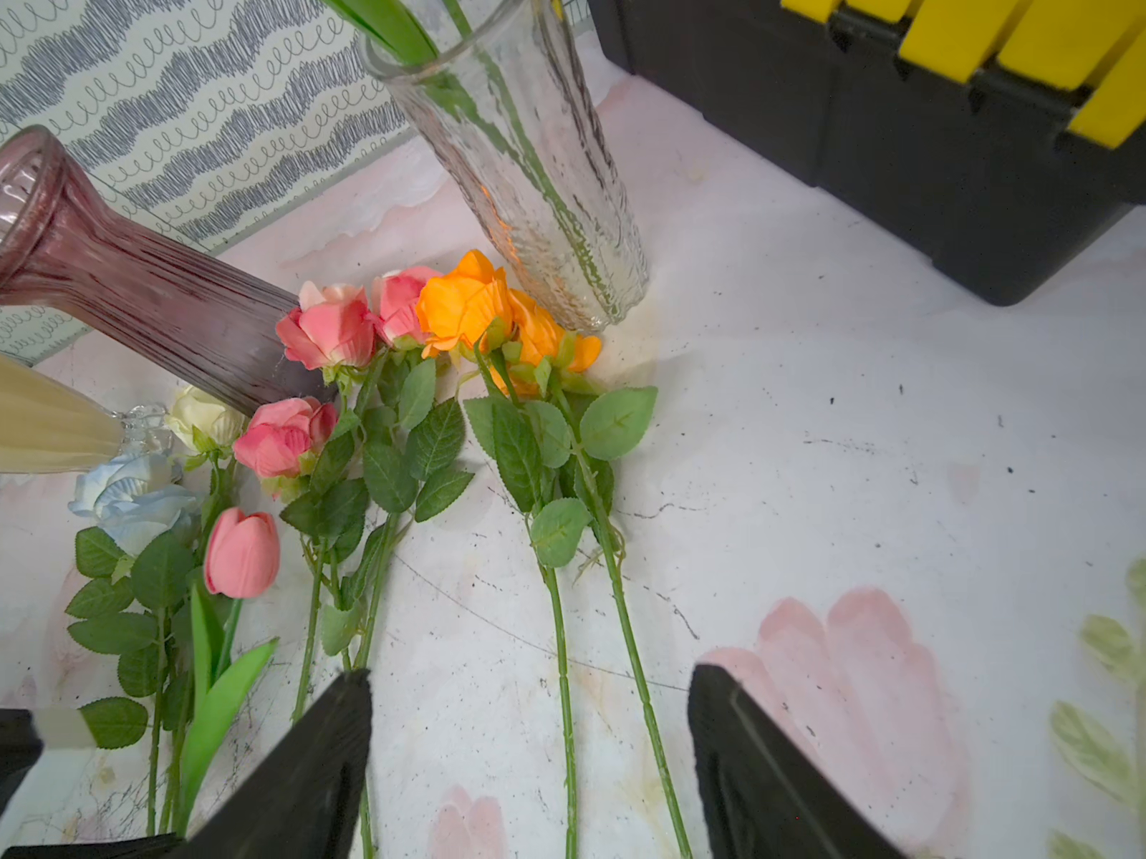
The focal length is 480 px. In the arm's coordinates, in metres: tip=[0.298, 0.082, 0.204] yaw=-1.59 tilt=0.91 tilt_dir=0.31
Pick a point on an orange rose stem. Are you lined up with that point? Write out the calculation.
Orange rose stem: at (586, 472)
Where the gripper would land if lowered straight down: (667, 653)
Gap right in the picture ≈ -0.028 m
Gap up in the picture ≈ 0.085 m
Picture right, in the arm's axes = (cos(yaw), sin(yaw)) = (cos(-1.59), sin(-1.59)) = (-0.019, -1.000)
Picture up, in the arm's axes = (-sin(yaw), cos(yaw)) = (1.000, -0.019)
Move = gap right × picture right + gap up × picture up = -0.028 × (-0.019, -1.000) + 0.085 × (1.000, -0.019) = (0.086, 0.026) m
Goal = tip + move = (0.298, 0.082) + (0.086, 0.026) = (0.384, 0.108) m
Length of the move = √(0.086² + 0.026²) = 0.090 m
Lined up (within 0.02 m)? 0.090 ≥ 0.02, so no
